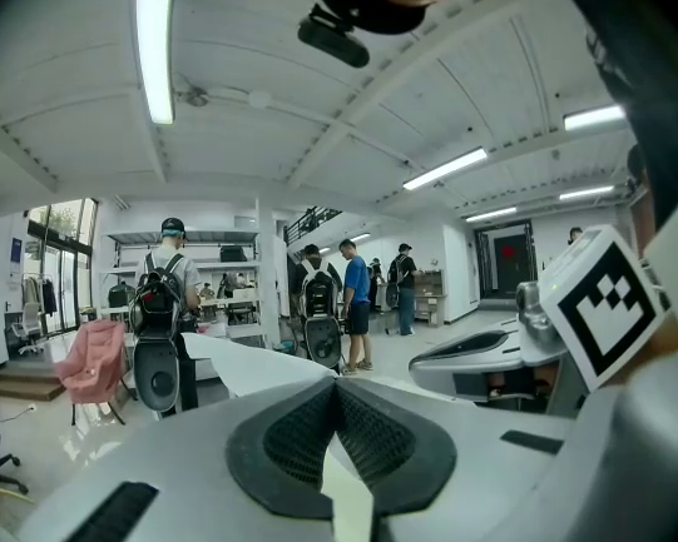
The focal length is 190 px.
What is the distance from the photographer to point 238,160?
2.22 m

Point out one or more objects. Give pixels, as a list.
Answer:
- sheet (231, 364)

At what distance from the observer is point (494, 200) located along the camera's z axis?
365.0 centimetres

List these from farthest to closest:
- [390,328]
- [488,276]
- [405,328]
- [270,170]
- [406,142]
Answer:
[488,276] > [390,328] > [405,328] > [270,170] > [406,142]

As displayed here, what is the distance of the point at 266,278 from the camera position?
100.40 inches

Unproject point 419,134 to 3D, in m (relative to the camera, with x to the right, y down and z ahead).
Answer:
(0.989, -1.698, 2.010)

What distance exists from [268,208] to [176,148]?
152.0 cm

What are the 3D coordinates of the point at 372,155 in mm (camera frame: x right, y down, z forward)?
(479, -1623, 2462)

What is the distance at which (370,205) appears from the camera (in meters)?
4.01

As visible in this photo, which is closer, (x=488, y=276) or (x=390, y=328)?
(x=390, y=328)

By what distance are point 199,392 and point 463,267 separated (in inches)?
235.36

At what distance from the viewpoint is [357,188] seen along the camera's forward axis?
3.41 metres

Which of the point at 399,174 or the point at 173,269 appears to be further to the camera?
the point at 399,174

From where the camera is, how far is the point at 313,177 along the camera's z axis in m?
2.94

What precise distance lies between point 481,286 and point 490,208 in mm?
2845

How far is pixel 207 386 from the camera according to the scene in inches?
66.15

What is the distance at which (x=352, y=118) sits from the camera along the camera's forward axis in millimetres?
1593

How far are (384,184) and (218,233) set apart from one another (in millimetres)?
2809
